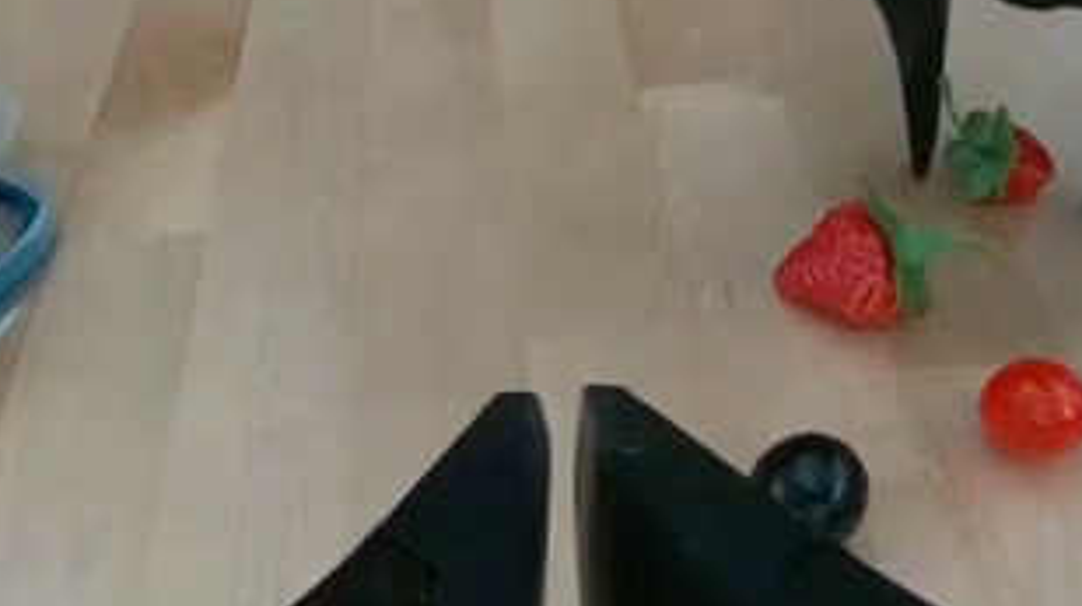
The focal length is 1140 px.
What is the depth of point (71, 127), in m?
0.386
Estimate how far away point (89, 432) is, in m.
0.289
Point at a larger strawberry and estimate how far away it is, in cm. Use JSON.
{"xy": [845, 264], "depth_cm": 29.1}
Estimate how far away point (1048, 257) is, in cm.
31.4
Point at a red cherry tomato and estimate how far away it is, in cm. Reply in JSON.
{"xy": [1038, 411], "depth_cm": 25.7}
